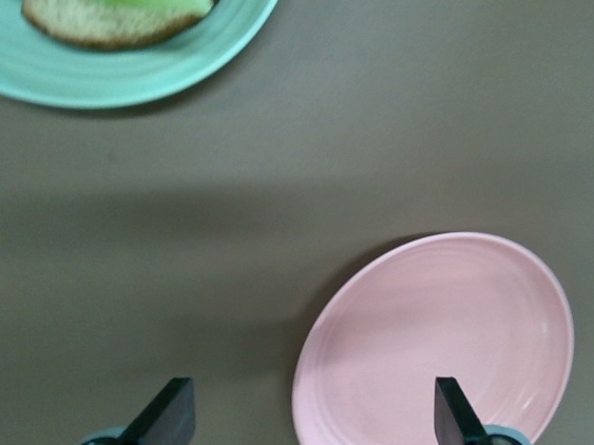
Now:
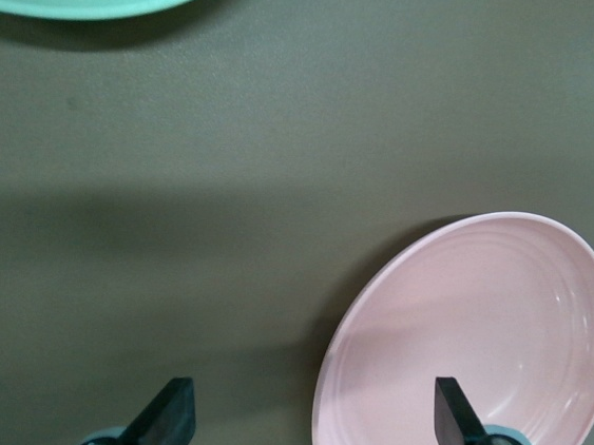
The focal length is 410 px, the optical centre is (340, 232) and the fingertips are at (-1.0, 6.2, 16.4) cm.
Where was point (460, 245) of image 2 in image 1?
[427, 257]
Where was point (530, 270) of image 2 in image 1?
[493, 282]
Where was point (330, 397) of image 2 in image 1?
[311, 368]
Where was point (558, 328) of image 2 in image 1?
[521, 333]
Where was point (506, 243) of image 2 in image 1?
[471, 258]
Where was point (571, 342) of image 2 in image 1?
[533, 344]
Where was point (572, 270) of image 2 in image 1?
[529, 284]
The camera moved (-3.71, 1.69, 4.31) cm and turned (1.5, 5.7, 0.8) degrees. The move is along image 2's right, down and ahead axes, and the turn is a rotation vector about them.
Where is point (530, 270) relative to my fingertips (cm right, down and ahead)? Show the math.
In image 1: (493, 282)
Lens distortion: small
Without the rotation = (493, 282) rotated by (-1.5, -5.7, -0.8) degrees = (449, 289)
Disparity in x = 449 − 530 = -81 px
Pixels from centre = 449 − 340 = 109 px
Depth = (focal length × move right − pixels from centre × move ahead) / disparity = (410 × (-3.71) − 109 × 4.31) / (-81) = (-1521.1 − 469.79) / (-81) = -1990.89 / (-81) = 24.6 cm
Right of the camera = (x − centre x) × depth / focal length = (530 − 340) × 24.6 / 410 = 11.4 cm
Down from the camera = (y − centre y) × depth / focal length = (270 − 232) × 24.6 / 410 = 2.3 cm
Offset = (right, down, depth) − fingertips = (11.4, 2.3, 24.6) − (-1.0, 6.2, 16.4) = (12.4, -3.9, 8.2) cm
Between the fingers? no
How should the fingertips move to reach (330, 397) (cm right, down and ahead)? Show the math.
In image 1: (311, 368)
Lens distortion: small
Without the rotation = (311, 368) rotated by (-1.5, -5.7, -0.8) degrees = (271, 382)
Disparity in x = 271 − 330 = -59 px
Pixels from centre = 271 − 340 = -69 px
Depth = (focal length × move right − pixels from centre × move ahead) / disparity = (410 × (-3.71) − (-69) × 4.31) / (-59) = (-1521.1 − (-297.39)) / (-59) = -1223.71 / (-59) = 20.7 cm
Right of the camera = (x − centre x) × depth / focal length = (330 − 340) × 20.7 / 410 = -0.5 cm
Down from the camera = (y − centre y) × depth / focal length = (397 − 232) × 20.7 / 410 = 8.3 cm
Offset = (right, down, depth) − fingertips = (-0.5, 8.3, 20.7) − (-1.0, 6.2, 16.4) = (0.5, 2.1, 4.3) cm
Between the fingers? no
